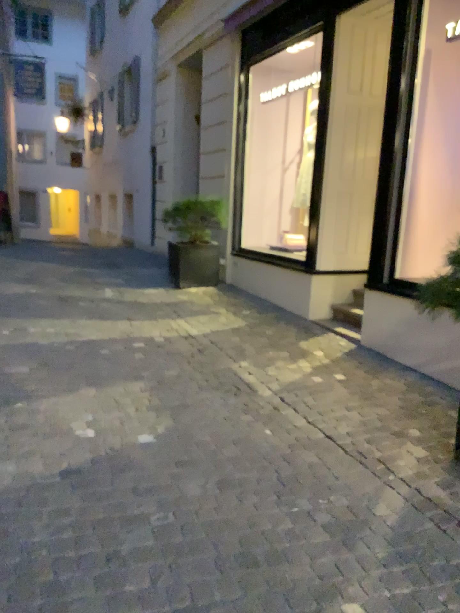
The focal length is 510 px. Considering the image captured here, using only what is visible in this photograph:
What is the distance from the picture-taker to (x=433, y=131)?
445cm

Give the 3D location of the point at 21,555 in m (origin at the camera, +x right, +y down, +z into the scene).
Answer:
(-0.73, 0.91, 1.81)

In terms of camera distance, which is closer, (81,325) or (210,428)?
(210,428)

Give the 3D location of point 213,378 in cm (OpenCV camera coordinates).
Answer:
(-12, 59, 386)

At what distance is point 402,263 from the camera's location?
188 inches

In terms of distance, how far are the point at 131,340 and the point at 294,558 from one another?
9.37 feet

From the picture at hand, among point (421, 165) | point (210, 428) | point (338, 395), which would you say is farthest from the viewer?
point (421, 165)

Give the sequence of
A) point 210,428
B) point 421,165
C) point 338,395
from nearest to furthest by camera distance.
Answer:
point 210,428, point 338,395, point 421,165

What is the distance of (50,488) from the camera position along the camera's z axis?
2219 mm

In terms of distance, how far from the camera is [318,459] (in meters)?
2.81

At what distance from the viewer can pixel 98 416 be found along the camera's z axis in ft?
9.69

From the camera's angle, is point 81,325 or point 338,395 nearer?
point 338,395

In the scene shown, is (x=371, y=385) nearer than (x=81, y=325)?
Yes

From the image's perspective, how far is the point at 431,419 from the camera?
3.37 m

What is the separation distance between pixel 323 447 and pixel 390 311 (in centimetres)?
188

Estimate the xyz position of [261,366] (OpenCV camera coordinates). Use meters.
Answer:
(0.26, 0.55, 4.21)

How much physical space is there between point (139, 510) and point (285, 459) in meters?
0.92

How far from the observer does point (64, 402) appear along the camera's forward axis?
3.09m

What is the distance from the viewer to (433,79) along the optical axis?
14.6ft

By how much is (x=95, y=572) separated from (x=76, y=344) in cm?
264

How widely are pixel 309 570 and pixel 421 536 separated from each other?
635 millimetres

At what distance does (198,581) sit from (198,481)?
65cm

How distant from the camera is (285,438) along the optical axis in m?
3.01
